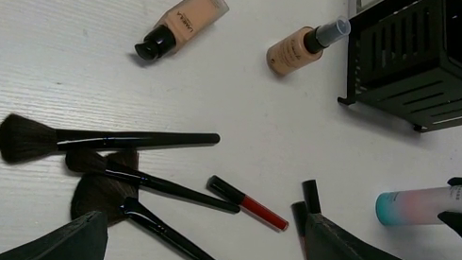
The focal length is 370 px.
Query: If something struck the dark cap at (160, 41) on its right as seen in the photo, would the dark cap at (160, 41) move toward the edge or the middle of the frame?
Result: the edge
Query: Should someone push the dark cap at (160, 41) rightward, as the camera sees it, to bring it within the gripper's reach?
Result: yes
